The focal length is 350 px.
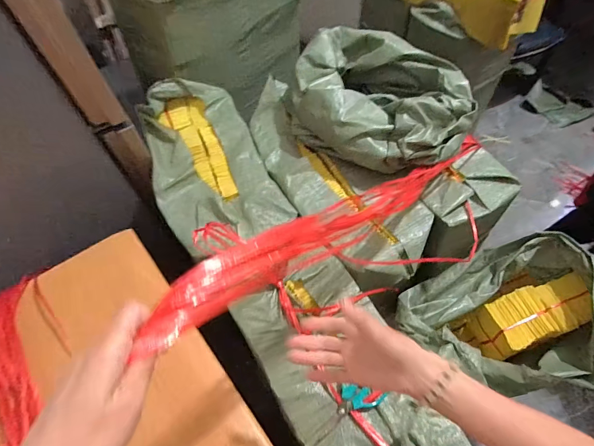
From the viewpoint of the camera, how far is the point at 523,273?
3.255ft

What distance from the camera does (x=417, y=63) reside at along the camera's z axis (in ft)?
2.819

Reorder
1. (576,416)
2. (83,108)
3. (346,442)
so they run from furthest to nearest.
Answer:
1. (576,416)
2. (83,108)
3. (346,442)

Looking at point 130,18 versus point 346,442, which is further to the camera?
point 130,18

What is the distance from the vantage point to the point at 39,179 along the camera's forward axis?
100.5cm

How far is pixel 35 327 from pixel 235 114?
637 millimetres

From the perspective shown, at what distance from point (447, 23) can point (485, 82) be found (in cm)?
49.0

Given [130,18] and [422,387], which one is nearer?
[422,387]

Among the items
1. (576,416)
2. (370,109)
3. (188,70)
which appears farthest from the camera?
(576,416)

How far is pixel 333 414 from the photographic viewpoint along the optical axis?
1.923 ft

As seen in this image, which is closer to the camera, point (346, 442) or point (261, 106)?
point (346, 442)

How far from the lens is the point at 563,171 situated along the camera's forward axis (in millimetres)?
1724

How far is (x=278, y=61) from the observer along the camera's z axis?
123.9 centimetres

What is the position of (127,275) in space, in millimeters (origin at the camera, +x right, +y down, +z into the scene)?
(-340, 108, 767)

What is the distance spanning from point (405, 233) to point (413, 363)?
17.27 inches

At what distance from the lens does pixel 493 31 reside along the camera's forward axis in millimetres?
1146

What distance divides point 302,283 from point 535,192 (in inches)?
63.58

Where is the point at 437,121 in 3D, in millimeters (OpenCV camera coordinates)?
(310, -224, 751)

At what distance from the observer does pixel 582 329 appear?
762 millimetres

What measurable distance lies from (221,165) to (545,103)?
2008 millimetres

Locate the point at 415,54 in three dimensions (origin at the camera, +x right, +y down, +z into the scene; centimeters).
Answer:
(29.7, -41.7, 85.3)

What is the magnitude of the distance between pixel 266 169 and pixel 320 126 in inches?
6.78

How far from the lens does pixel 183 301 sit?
0.305m
